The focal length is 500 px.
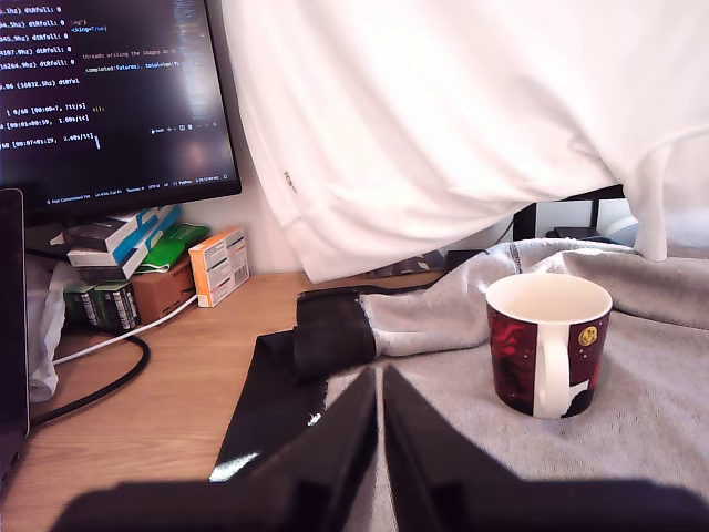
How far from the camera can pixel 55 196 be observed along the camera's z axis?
1.854 ft

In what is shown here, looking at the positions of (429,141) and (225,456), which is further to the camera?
(429,141)

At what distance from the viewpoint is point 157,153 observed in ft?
1.946

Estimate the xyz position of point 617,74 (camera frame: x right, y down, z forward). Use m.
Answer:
(0.227, -0.166, 0.442)

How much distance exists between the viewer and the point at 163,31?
0.559 metres

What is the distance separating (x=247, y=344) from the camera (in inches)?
21.03

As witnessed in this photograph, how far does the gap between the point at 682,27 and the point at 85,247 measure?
0.629m

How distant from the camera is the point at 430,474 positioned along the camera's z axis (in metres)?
0.079

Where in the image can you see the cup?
(547,345)

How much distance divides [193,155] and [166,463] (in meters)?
0.370

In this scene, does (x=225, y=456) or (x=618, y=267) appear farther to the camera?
(x=618, y=267)

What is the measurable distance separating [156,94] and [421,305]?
0.382 meters

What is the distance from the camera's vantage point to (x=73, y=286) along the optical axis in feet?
1.963

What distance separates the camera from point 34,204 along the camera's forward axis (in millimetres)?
559

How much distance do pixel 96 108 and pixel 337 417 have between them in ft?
1.880

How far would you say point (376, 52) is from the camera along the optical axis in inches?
19.67

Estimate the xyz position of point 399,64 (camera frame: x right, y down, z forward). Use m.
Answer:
(0.041, -0.198, 0.499)

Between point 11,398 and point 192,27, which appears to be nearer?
point 11,398
